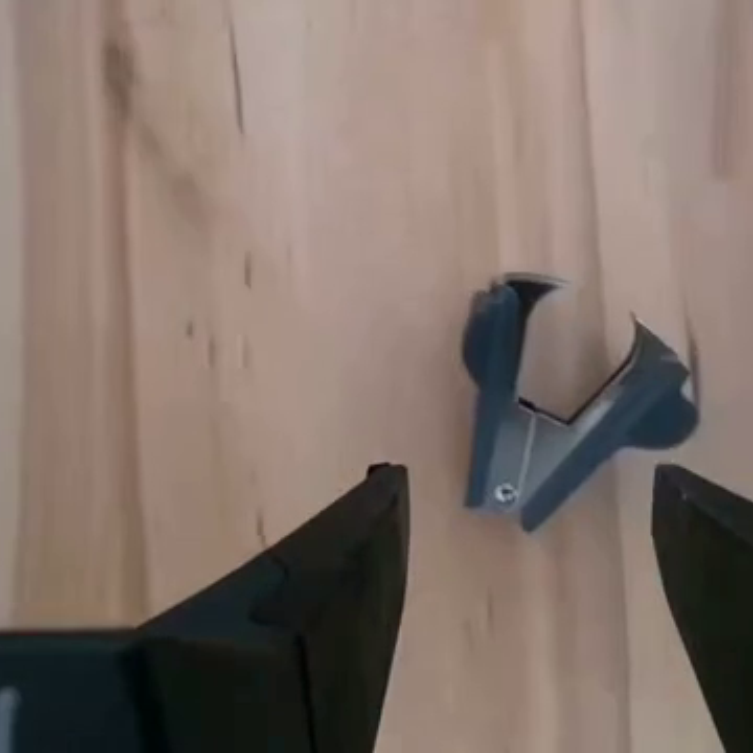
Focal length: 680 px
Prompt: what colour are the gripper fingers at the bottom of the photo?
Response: black

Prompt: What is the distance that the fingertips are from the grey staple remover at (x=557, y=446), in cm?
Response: 4.3

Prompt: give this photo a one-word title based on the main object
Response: unstapler

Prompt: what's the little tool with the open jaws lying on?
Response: on a wooden surface

